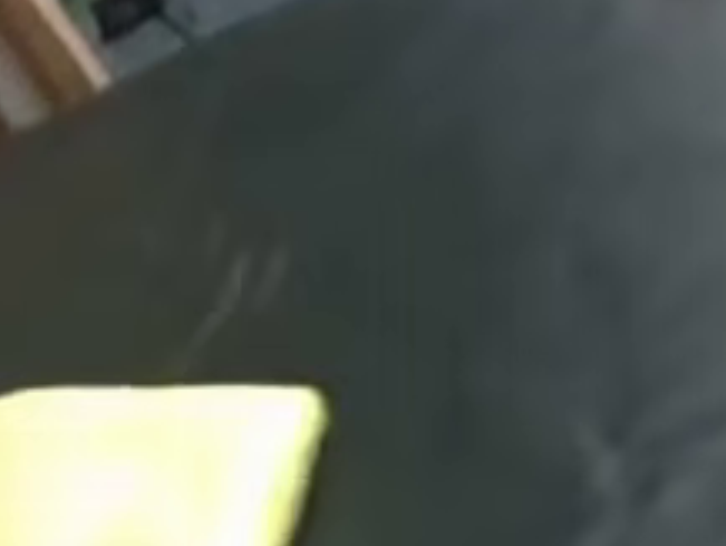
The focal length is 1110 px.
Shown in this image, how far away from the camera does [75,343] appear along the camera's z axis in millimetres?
414

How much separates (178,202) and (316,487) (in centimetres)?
21.2

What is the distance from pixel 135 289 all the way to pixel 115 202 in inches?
3.51

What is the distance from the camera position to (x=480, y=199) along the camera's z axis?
36.1 centimetres

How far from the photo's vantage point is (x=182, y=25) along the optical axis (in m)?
3.341

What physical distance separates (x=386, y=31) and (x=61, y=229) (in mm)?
169

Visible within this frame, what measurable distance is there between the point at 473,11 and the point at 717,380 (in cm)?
24.7

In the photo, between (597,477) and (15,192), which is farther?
(15,192)

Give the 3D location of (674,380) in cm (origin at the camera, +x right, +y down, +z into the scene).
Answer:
(6.7, 2.5, 26.1)

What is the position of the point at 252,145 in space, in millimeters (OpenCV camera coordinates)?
(-48, -53, 474)

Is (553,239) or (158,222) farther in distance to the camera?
(158,222)

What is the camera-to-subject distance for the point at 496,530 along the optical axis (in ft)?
0.817

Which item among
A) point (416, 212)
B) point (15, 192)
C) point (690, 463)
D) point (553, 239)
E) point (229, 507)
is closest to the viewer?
point (690, 463)

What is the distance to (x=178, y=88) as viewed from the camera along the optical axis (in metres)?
0.572

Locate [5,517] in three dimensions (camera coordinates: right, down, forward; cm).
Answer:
(-10.6, 7.2, 31.2)

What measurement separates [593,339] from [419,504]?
0.193 feet

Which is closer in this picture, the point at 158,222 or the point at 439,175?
the point at 439,175

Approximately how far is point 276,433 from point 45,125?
1.313 ft

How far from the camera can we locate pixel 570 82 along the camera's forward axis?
389mm

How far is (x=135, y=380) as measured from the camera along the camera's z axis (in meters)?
0.374

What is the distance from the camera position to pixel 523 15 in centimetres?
44.2

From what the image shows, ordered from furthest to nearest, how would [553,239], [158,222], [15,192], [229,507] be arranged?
[15,192] → [158,222] → [553,239] → [229,507]

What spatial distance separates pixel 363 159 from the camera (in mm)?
418
